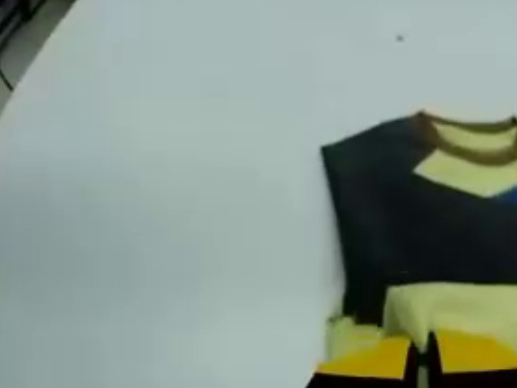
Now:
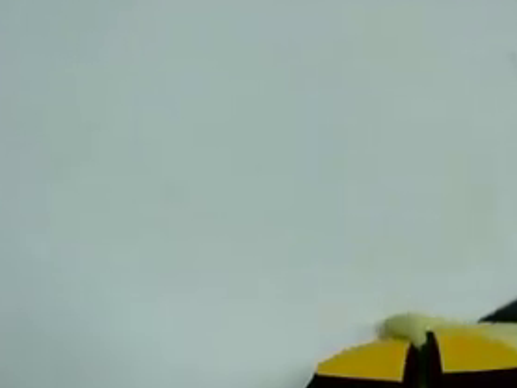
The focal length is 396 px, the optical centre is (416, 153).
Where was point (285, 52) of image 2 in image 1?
[249, 55]
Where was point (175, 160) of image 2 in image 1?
[213, 103]
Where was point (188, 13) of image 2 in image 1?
[197, 45]
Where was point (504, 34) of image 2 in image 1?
[372, 19]
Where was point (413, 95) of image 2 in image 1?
[313, 62]
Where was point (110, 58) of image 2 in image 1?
[167, 71]
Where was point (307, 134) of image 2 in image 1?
[265, 85]
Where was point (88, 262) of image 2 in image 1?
[185, 141]
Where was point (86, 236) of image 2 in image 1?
[182, 133]
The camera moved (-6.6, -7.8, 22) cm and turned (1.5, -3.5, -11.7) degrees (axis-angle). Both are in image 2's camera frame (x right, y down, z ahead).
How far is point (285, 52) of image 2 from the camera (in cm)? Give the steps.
In image 1: (249, 55)
Lens distortion: too large to triangulate
Depth by eye: about 19.9 cm
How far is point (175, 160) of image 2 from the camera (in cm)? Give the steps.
In image 1: (213, 103)
Lens distortion: too large to triangulate
Depth by eye: about 13.6 cm
